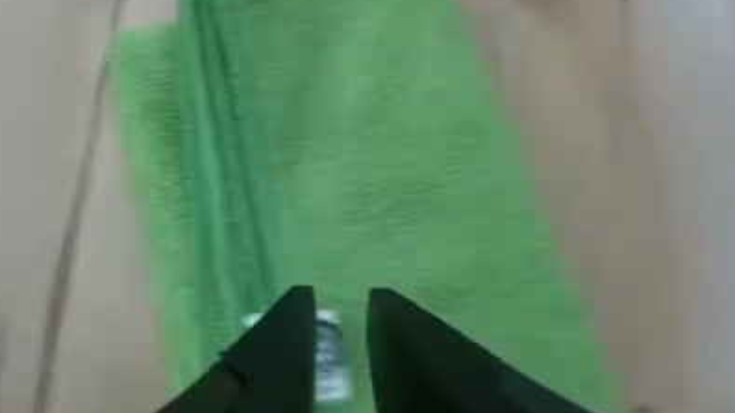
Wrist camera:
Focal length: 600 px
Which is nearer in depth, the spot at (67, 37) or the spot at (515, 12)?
the spot at (67, 37)

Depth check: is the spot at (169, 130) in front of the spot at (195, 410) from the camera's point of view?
no

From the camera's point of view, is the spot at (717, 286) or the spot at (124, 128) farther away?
the spot at (717, 286)

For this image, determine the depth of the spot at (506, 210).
approximately 187 millimeters

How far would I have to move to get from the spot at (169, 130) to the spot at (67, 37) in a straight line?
approximately 43 millimeters

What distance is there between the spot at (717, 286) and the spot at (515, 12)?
approximately 109 millimeters

